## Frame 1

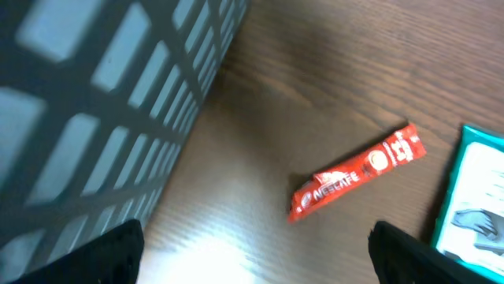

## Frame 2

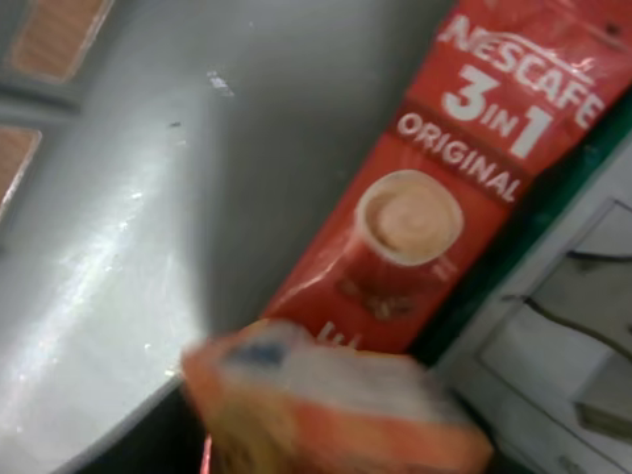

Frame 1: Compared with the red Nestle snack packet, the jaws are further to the left in the image.
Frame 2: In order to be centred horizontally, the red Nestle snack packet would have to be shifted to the left.
